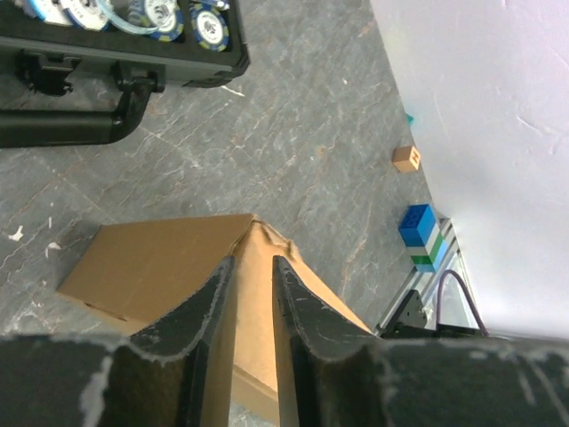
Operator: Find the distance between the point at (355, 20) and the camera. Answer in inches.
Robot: About 23 inches from the camera.
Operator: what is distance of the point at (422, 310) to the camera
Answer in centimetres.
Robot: About 66 centimetres.
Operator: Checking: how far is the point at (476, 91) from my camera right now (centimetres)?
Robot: The depth is 64 centimetres.
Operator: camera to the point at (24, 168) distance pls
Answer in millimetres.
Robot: Approximately 256 millimetres.
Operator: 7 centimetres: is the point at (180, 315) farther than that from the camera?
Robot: Yes.
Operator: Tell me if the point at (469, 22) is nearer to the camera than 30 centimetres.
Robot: No.
